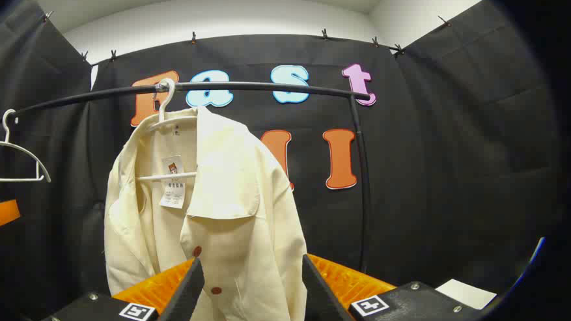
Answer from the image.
Q1. What's the straight distance from point (328, 128) over to point (344, 138), in cm? Return JSON.
A1. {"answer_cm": 10.6}

Q2. Between the cream shirt at pixel (211, 228) and point (137, 55), which is further from where the shot was taken? Return JSON.
A2. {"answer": "point (137, 55)"}

Q3. Between the black rail at pixel (231, 86) and point (309, 65), which is nearer the lens? Return JSON.
A3. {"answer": "black rail at pixel (231, 86)"}

Q4. How far away does point (328, 128) sit from the point where this was shot, in cm? Return JSON.
A4. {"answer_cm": 107.5}

Q5. Depth to point (230, 45), please. In cm, please. Return JSON.
A5. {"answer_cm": 112.3}

